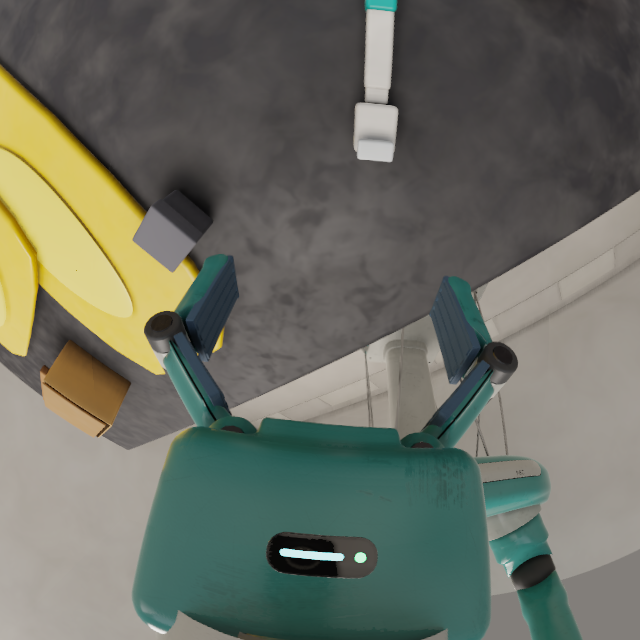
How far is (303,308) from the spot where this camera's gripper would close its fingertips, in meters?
0.149

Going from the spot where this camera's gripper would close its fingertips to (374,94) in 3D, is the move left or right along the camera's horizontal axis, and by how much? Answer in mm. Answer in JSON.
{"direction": "right", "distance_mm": 25}

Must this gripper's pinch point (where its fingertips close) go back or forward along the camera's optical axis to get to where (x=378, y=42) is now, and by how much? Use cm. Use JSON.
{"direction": "back", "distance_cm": 2.2}

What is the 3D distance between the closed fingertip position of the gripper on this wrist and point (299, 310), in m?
0.152

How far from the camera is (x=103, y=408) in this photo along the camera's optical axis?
0.371m

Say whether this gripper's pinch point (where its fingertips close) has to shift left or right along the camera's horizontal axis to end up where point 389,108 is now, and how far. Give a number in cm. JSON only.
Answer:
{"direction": "right", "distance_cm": 3.4}

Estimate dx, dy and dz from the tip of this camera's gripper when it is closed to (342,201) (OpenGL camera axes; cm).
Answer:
(0.9, 7.1, -6.9)

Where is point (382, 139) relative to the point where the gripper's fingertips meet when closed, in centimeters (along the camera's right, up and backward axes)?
(3.1, 9.4, -1.9)

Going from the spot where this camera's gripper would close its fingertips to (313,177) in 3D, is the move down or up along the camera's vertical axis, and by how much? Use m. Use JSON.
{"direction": "up", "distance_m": 0.085}

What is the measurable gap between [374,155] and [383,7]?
10.0cm

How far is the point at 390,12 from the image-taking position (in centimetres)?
9.8

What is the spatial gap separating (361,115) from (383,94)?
2.2 cm

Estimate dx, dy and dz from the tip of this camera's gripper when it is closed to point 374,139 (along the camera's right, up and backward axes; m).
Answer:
(0.026, 0.094, -0.019)

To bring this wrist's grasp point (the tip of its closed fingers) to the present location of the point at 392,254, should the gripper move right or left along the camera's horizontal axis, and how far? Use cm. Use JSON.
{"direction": "right", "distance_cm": 5.2}

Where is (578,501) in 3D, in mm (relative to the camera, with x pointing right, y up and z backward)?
(971, -682, -632)

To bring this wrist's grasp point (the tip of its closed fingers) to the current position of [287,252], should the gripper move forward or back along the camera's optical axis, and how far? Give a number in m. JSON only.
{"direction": "forward", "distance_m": 0.104}

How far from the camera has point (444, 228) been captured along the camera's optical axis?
0.210 metres

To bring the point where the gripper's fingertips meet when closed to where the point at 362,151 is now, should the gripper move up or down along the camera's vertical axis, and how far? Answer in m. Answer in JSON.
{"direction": "up", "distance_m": 0.084}

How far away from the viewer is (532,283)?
1.074m
